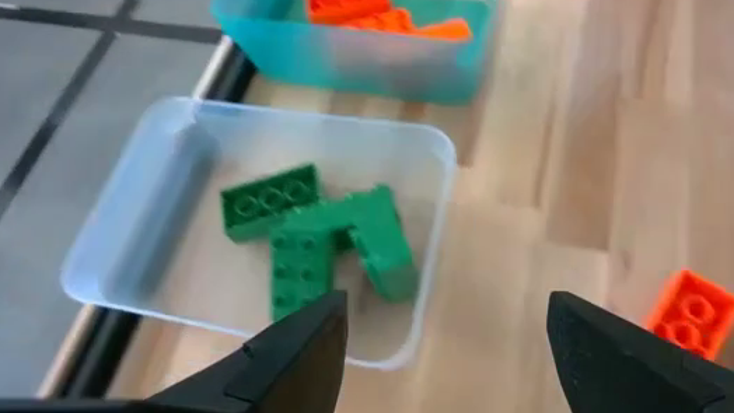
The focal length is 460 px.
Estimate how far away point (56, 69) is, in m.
1.606
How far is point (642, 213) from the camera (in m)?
0.276
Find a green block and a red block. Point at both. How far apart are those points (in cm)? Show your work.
Green block: pixel (258, 202), depth ≈ 28.6 cm
Red block: pixel (694, 317), depth ≈ 23.4 cm
Difference across the image ≈ 25.2 cm
Depth difference = 28.6 − 23.4 = 5.2 cm
Total distance = √(difference across the image² + depth difference²) = √(25.2² + 5.2²) = 25.7 cm
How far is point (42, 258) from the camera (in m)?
1.298
